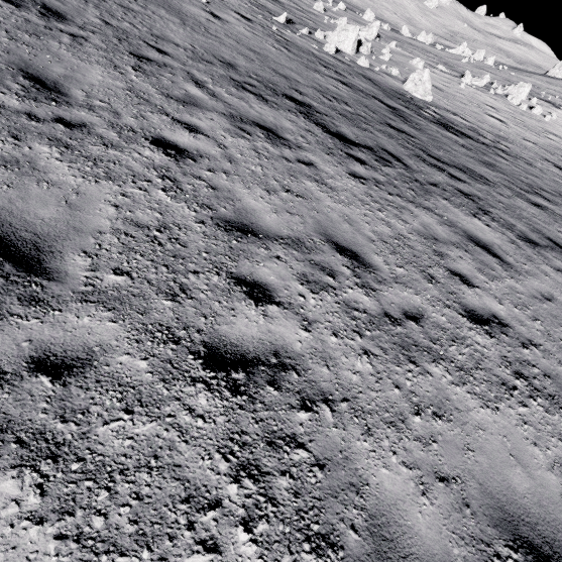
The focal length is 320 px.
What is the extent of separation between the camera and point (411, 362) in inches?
153

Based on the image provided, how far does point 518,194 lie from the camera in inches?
446

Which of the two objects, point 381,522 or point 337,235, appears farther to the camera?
point 337,235

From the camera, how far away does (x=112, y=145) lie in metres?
5.06

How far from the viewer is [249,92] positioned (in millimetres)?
8944

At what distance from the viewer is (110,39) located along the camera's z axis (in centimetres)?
813

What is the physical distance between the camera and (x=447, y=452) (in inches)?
124

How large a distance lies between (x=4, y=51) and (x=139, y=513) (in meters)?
7.70

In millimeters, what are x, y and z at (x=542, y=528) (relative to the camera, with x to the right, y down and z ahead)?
(2535, 2396, 2892)

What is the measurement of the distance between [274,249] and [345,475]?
9.51 ft

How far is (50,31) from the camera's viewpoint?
7.28m

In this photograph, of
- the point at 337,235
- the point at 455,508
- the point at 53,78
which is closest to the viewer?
the point at 455,508

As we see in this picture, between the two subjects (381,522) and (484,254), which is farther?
(484,254)

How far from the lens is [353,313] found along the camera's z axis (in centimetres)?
417

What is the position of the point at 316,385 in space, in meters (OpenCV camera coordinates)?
(0.37, 1.07, 3.23)

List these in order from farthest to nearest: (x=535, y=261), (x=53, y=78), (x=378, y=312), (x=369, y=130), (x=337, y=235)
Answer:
(x=369, y=130) → (x=535, y=261) → (x=53, y=78) → (x=337, y=235) → (x=378, y=312)

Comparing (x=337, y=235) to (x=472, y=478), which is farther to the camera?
(x=337, y=235)

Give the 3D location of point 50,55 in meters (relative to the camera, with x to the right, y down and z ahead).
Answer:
(-4.28, -4.20, 6.48)

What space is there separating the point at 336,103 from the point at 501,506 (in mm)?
11761

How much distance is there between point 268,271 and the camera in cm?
421

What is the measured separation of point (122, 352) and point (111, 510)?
1190 mm

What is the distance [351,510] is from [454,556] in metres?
0.95

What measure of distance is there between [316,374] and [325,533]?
4.41ft
